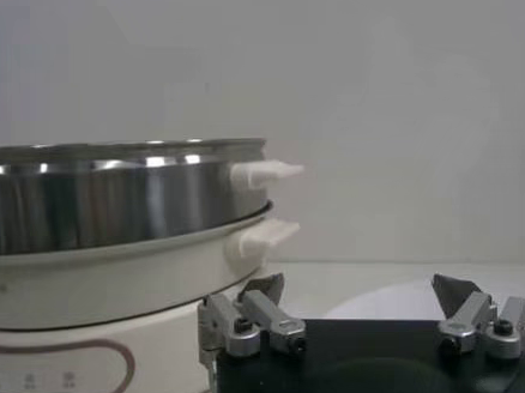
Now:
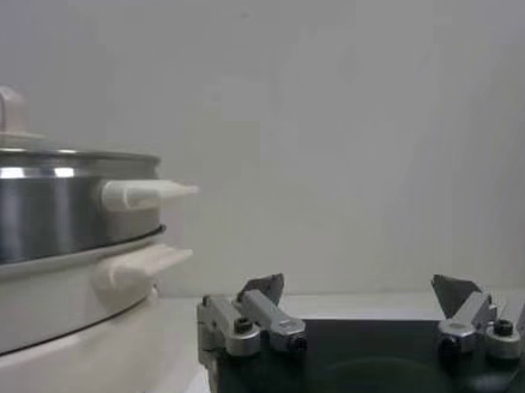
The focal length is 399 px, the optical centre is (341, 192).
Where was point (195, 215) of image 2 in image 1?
[284, 187]
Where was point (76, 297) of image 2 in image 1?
[213, 265]
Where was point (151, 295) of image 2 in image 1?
[263, 263]
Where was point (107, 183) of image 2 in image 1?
[233, 167]
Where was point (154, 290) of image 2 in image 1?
[264, 259]
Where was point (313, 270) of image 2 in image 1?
[395, 240]
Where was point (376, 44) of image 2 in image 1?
[461, 12]
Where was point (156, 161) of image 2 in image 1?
[263, 142]
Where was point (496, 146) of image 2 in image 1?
out of view
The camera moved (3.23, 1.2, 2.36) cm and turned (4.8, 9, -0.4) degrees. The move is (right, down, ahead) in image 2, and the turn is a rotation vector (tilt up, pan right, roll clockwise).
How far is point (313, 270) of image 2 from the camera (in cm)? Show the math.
Match in image 1: (395, 240)
Lens distortion: small
With the camera's turn undone = (395, 240) rotated by (-4.8, -9, 0.4) degrees = (332, 274)
Disparity in x = 332 - 313 = 19 px
Pixels from centre = 332 - 341 = -9 px
Depth = (focal length · move right - pixels from centre · move ahead) / disparity = (399 · 3.23 - (-9) · 2.36) / 19 = (1288.77 - (-21.24)) / 19 = 1310.01 / 19 = 68.9 cm
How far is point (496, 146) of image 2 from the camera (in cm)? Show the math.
Match in image 1: out of view, so can't triangulate
Depth by eye ≈ 67.1 cm
